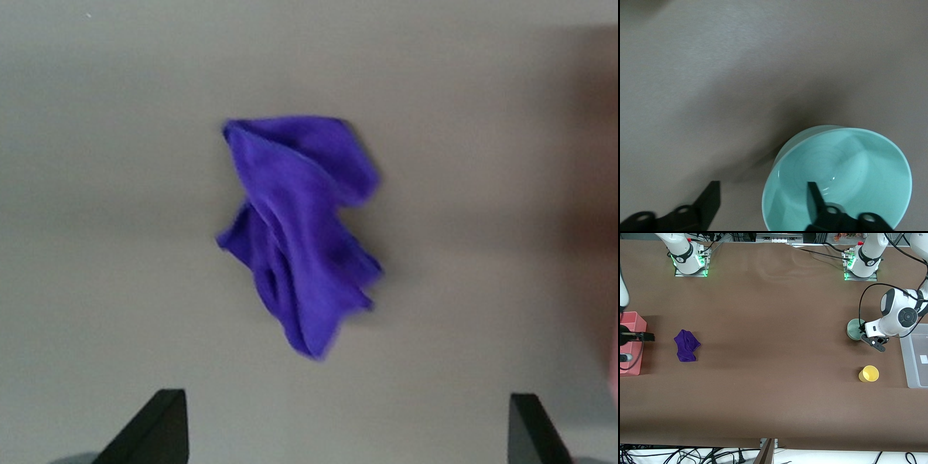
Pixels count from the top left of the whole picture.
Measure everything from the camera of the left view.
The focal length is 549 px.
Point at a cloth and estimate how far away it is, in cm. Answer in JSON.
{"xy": [298, 225], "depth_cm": 34.6}
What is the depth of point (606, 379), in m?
0.455
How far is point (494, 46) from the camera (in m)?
0.357
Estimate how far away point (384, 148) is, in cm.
38.7
